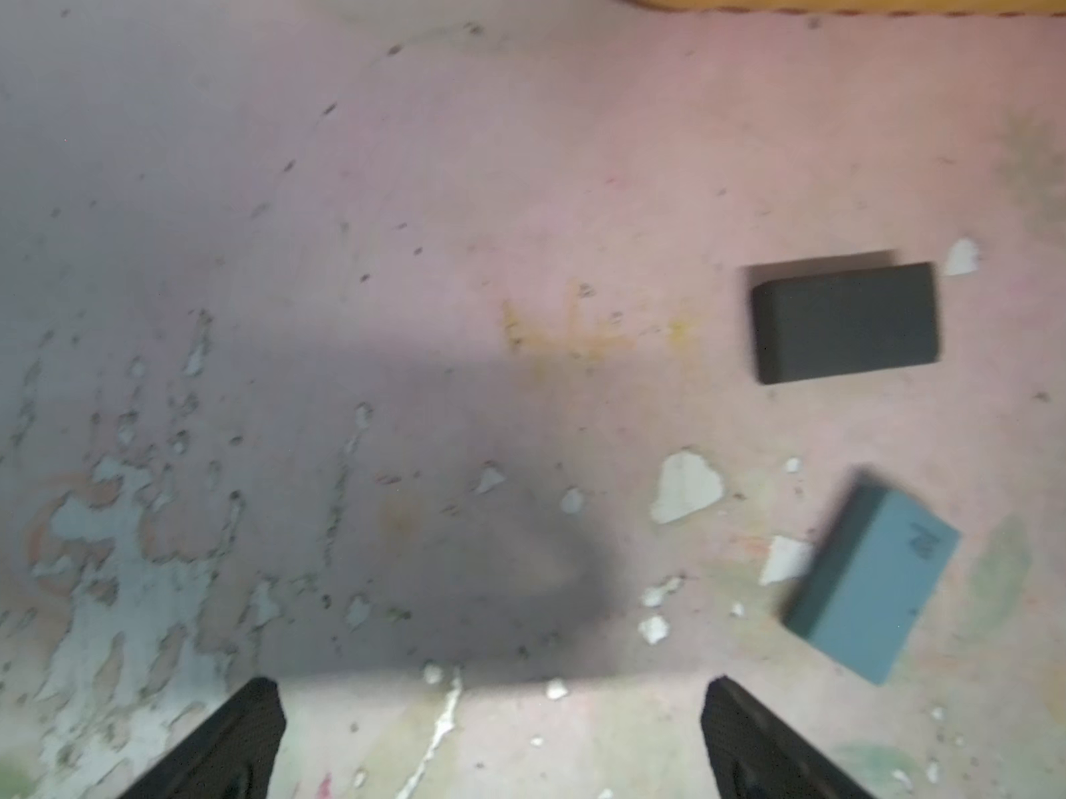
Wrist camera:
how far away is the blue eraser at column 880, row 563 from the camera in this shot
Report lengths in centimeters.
Approximately 11.5 cm.
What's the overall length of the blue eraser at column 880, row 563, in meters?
Approximately 0.043 m.
